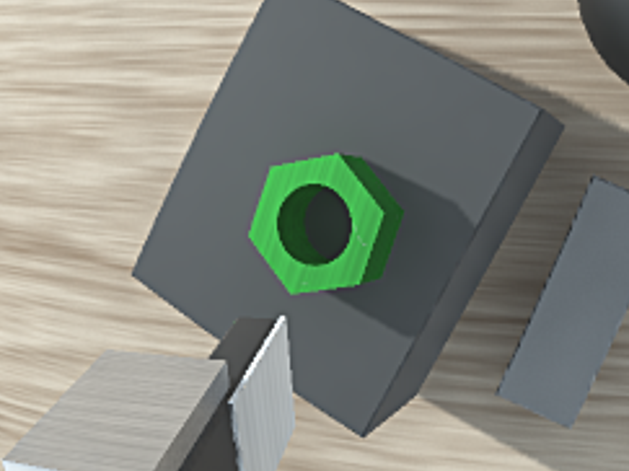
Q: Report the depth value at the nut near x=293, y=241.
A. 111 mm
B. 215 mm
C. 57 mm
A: B.
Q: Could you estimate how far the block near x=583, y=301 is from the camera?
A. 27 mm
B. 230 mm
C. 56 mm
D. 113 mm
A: B.
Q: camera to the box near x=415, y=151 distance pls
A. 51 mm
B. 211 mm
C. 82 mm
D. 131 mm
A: B.
